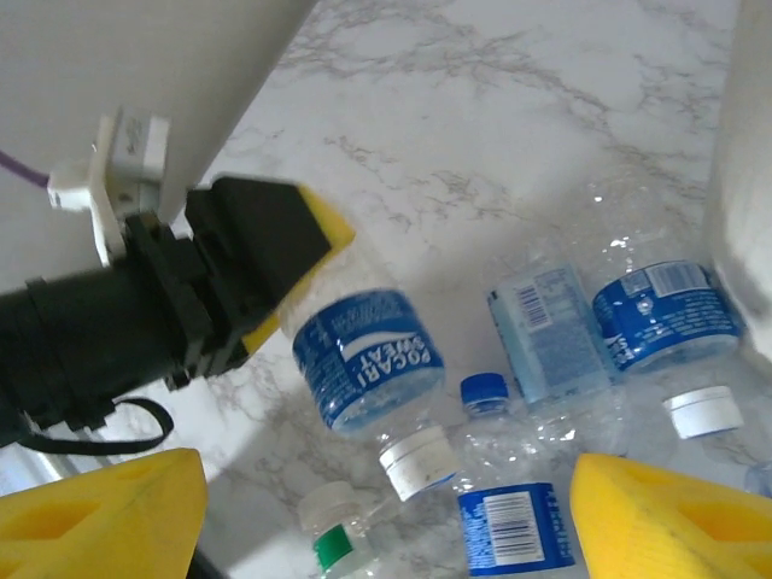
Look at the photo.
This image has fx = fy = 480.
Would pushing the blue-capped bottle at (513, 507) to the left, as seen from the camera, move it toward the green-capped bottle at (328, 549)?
Yes.
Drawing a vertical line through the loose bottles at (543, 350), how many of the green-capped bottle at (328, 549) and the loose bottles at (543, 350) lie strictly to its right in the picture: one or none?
None.
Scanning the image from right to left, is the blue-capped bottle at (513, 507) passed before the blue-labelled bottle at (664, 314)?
No.
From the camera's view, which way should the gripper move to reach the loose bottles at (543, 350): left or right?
Right.
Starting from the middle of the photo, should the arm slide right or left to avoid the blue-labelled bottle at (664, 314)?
Left.
